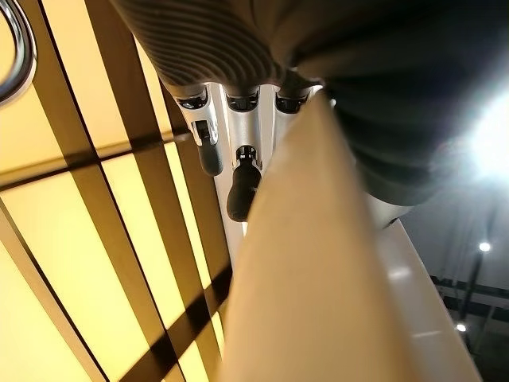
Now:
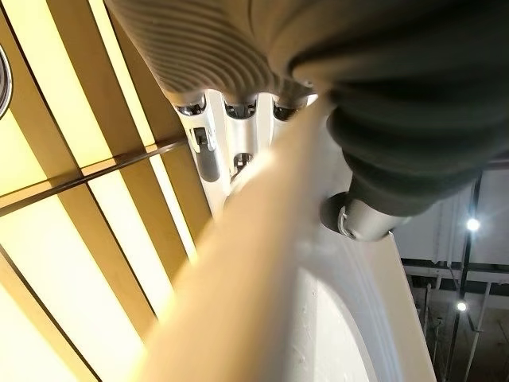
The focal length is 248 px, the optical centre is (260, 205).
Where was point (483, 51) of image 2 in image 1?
on the gripper
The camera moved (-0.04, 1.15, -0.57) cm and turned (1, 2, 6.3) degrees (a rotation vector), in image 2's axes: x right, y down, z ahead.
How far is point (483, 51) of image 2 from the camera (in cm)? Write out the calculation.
Same point in image 1: it moves with the camera, so can't triangulate
Depth ≈ 4.5 cm
